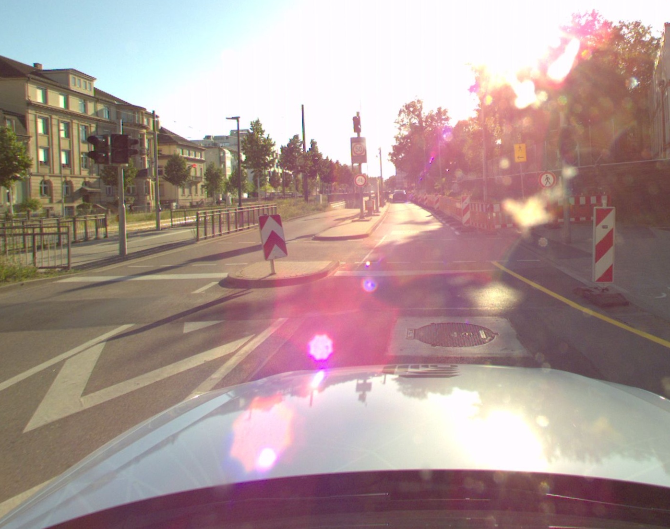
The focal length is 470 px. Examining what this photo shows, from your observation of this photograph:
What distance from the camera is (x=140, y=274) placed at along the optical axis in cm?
1012

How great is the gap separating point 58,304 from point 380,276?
482 centimetres

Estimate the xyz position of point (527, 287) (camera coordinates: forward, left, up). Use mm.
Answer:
(7067, -3034, -375)

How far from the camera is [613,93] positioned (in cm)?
2990

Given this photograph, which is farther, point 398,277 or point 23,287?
point 23,287

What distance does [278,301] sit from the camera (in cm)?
700

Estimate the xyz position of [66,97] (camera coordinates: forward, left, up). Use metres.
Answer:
(63.77, 33.75, 21.53)

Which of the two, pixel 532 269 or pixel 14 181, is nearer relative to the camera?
pixel 532 269

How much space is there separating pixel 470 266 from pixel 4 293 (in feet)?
26.0

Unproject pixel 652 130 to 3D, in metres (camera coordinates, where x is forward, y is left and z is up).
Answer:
(32.22, -25.15, 10.21)

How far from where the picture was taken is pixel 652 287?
6.33 meters

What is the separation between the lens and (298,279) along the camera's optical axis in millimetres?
8214

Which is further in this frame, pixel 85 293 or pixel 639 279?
pixel 85 293

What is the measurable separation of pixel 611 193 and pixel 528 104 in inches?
747

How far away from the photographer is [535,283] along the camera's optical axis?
7.14 meters

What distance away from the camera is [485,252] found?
36.4 ft

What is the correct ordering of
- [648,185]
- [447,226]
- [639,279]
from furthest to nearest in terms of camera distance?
[447,226], [648,185], [639,279]

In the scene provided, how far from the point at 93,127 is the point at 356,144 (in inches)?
2358

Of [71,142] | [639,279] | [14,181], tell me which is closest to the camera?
[639,279]

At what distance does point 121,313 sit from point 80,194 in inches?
2701

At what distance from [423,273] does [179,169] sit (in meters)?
45.2

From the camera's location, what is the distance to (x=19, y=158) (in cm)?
2916

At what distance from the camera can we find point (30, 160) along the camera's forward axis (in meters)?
30.2
